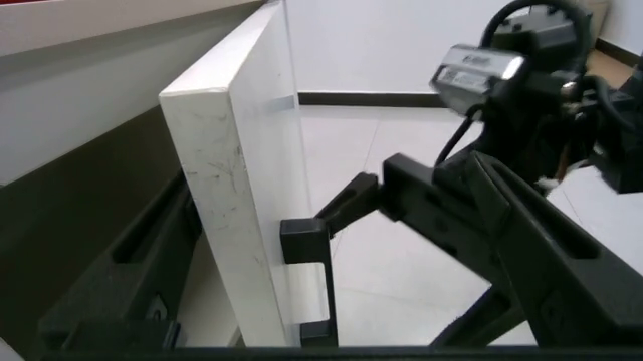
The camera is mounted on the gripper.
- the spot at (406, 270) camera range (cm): 96.2
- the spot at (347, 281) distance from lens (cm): 95.1
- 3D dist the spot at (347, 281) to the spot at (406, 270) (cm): 17.7
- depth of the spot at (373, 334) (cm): 81.6
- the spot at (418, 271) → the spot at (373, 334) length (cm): 24.2
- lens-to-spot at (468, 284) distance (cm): 90.6
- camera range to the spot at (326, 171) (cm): 140.2
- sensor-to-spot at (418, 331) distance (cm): 80.9
